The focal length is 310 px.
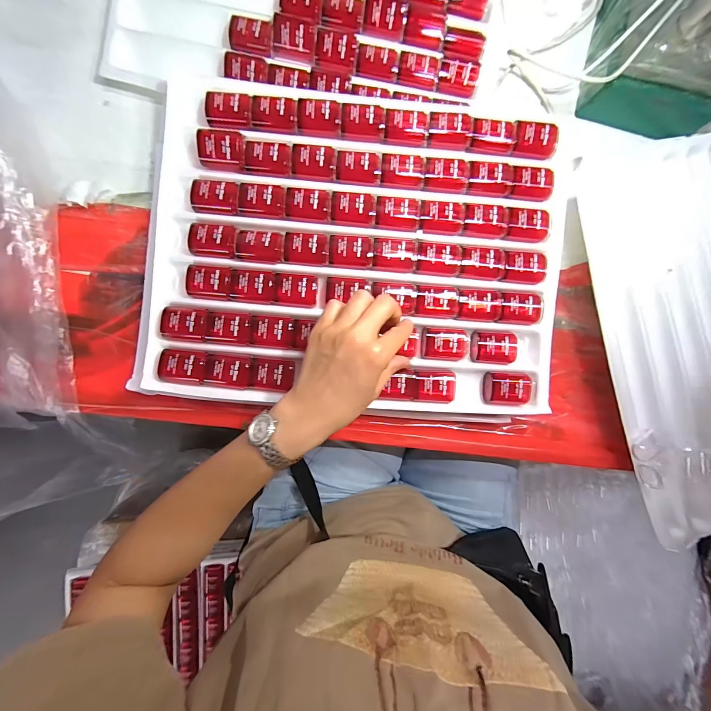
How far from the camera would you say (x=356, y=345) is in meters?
0.24

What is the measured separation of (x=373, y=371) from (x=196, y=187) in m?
0.24

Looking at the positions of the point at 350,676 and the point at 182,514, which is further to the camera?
the point at 182,514

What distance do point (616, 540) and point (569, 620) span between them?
19.2cm

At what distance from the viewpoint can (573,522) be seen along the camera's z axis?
1.860ft

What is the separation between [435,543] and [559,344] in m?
0.26

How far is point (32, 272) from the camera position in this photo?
28.6 cm

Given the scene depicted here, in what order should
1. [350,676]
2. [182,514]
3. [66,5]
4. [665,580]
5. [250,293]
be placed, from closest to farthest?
[350,676]
[182,514]
[250,293]
[66,5]
[665,580]

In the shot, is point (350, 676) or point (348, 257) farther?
point (348, 257)

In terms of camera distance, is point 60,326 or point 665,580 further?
point 665,580

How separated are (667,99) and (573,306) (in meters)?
0.22

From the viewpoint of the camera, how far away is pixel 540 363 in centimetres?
31.9

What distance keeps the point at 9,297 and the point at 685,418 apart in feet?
2.21

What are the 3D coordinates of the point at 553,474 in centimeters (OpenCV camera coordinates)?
(36.4, 21.8, 57.6)

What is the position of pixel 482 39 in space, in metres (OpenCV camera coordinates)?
(0.131, -0.325, 0.324)

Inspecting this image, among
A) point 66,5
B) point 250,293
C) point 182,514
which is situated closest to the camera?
point 182,514

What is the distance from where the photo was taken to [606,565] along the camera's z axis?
1.796 ft

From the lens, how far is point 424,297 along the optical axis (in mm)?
302

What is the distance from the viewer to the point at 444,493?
415mm

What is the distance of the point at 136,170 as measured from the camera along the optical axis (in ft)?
1.09

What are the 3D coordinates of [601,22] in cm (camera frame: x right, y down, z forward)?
(27.0, -36.6, 34.5)

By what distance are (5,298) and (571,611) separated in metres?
0.95

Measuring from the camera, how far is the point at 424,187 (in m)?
0.31
